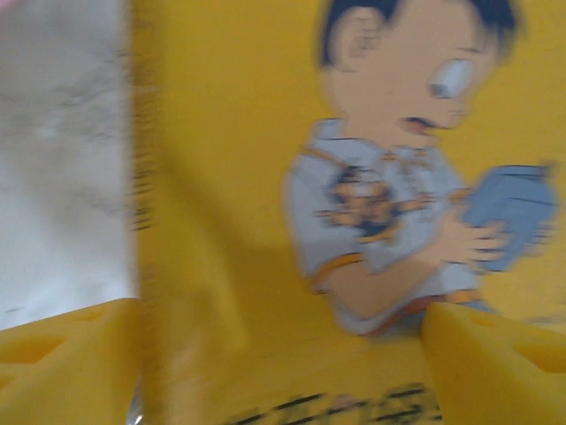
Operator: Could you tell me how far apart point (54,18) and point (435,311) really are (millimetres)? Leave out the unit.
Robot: 241
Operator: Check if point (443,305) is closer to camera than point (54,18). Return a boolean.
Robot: true
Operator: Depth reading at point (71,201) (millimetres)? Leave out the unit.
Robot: 215
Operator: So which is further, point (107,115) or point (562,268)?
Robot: point (107,115)
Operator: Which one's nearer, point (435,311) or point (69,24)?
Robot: point (435,311)
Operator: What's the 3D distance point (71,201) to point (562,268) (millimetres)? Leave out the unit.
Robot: 244
